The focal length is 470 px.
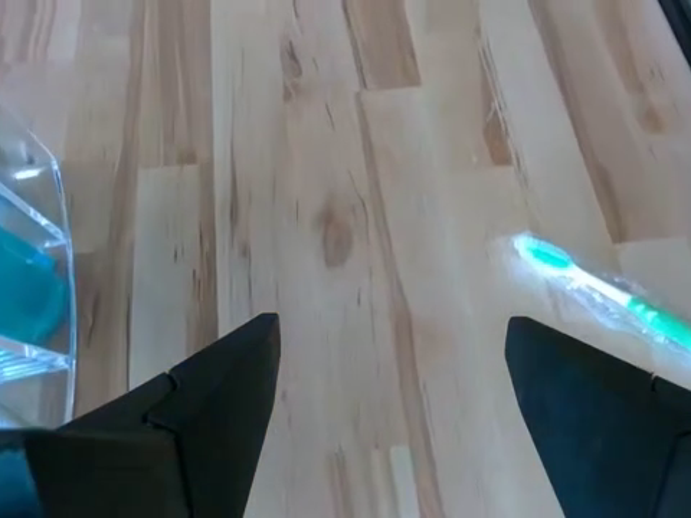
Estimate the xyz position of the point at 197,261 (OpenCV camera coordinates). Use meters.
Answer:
(-0.080, 0.001, 0.253)

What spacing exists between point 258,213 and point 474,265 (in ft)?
0.41

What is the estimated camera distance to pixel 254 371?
0.281 feet

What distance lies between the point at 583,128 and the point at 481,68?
75 millimetres

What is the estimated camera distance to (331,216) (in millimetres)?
263

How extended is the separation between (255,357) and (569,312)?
0.690 feet

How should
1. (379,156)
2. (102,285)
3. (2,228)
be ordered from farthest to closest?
(379,156) > (102,285) > (2,228)

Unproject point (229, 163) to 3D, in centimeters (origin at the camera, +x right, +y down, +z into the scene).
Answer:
(-6.8, -5.6, 27.4)

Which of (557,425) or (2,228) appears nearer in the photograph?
(557,425)

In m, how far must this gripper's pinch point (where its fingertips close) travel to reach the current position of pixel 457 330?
0.14

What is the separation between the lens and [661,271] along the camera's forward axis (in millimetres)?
256

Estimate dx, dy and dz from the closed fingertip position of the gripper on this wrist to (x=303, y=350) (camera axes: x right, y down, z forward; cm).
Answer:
(-3.3, 2.6, 12.8)

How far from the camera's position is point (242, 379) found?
0.262 feet

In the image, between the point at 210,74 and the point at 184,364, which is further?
the point at 210,74

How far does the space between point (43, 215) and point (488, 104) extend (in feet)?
0.87

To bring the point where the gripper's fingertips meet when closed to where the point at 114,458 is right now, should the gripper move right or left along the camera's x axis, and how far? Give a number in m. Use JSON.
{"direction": "left", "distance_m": 0.034}

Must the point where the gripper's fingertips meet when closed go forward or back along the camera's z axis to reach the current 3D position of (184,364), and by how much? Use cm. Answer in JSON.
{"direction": "back", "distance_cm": 3.1}

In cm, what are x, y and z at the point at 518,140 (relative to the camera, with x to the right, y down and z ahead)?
(10.6, -7.3, 28.3)

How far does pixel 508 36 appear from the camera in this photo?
0.31 m

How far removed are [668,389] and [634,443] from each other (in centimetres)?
1.1

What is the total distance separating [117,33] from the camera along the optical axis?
30.8cm

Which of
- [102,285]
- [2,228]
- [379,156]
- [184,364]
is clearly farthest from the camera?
[379,156]

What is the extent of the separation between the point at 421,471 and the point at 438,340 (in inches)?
2.50

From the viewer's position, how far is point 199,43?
0.30 m

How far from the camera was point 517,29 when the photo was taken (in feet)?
1.03

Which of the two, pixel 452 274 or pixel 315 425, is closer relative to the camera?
pixel 315 425

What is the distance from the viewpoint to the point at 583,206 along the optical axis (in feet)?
0.88
